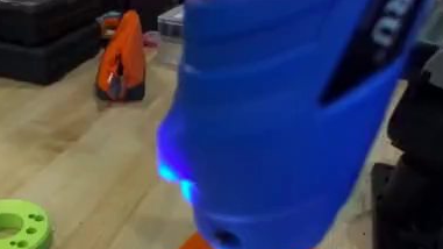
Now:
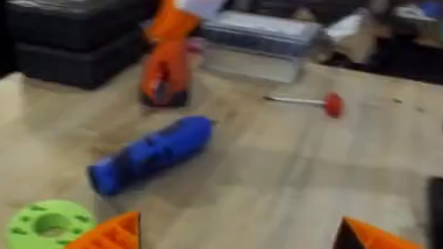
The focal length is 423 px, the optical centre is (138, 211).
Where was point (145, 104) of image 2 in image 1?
[100, 98]
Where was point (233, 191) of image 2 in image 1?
hidden
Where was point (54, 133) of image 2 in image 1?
[5, 130]
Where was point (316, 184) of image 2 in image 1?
hidden
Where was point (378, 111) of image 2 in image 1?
hidden
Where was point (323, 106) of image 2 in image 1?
hidden
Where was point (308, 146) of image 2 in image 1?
hidden
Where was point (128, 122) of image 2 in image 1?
[83, 118]
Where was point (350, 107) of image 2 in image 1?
hidden
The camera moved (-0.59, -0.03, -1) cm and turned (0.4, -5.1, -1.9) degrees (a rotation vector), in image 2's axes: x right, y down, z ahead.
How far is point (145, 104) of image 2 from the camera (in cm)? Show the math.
Match in image 1: (100, 98)
Lens distortion: small
With the camera's turn undone = (100, 98) rotated by (-0.4, 5.1, 1.9) degrees = (141, 101)
Parallax in x = 141 - 145 = -4 px, too small to triangulate
Estimated depth ≈ 70.5 cm
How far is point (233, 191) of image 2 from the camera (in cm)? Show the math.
Match in image 1: hidden, so can't triangulate
Estimated depth ≈ 51.0 cm
